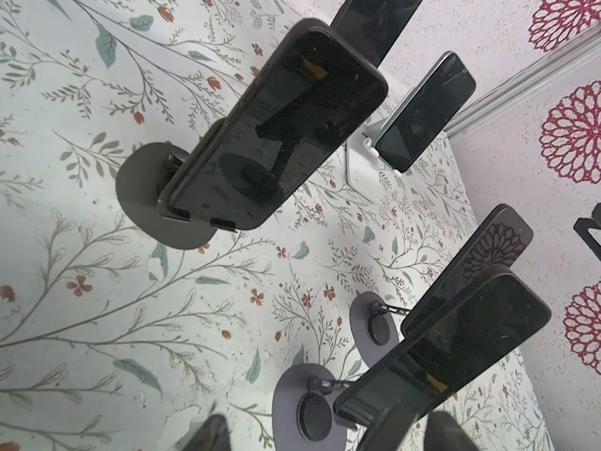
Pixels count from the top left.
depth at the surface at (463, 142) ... 91.9cm.
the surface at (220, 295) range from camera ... 28.9cm.
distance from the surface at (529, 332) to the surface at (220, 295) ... 22.4cm.
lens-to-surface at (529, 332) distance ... 22.5cm.
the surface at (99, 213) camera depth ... 25.4cm.
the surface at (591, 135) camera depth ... 70.7cm.
